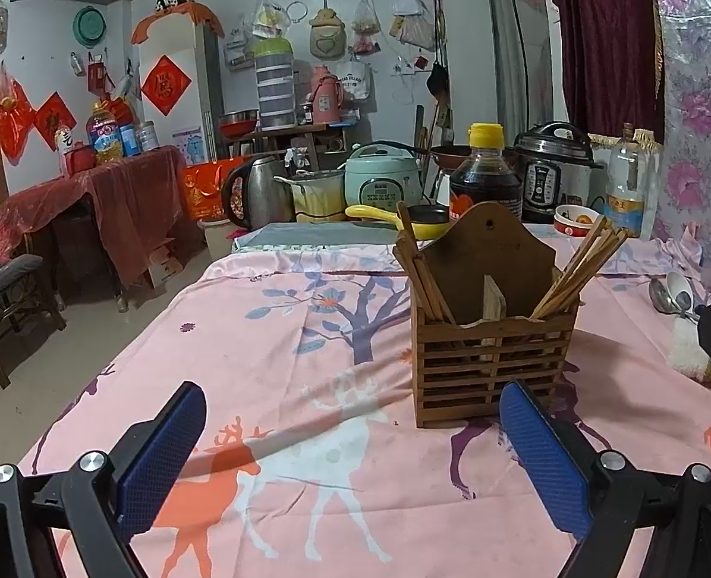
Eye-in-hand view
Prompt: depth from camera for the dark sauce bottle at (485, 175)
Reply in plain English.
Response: Looks like 31.6 centimetres.

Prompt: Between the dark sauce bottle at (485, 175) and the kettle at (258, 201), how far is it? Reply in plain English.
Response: About 83.9 centimetres apart.

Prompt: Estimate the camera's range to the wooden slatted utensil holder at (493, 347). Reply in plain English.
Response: I'd say 29.7 centimetres.

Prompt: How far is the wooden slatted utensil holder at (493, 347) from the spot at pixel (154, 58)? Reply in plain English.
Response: The distance is about 275.9 centimetres.

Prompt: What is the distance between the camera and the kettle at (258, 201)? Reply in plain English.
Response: Looks like 103.3 centimetres.

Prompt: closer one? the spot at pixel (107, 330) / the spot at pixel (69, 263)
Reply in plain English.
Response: Closer: the spot at pixel (107, 330)

